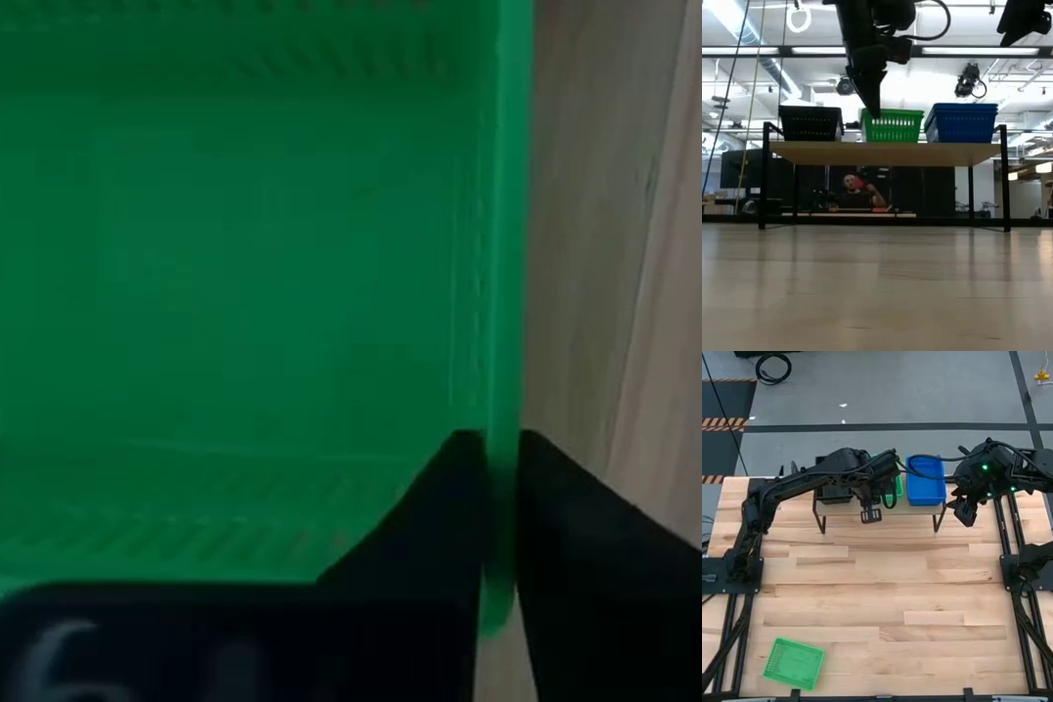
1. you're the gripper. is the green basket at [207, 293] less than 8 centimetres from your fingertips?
No.
